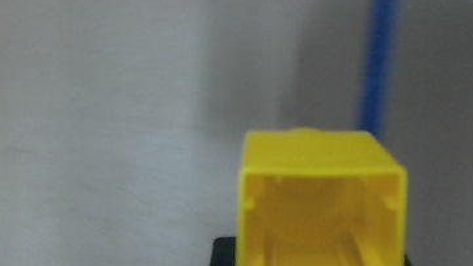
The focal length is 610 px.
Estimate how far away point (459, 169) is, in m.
0.257
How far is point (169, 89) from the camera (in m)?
0.257
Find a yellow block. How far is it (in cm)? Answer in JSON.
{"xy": [321, 244], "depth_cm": 15.6}
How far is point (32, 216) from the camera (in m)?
0.258
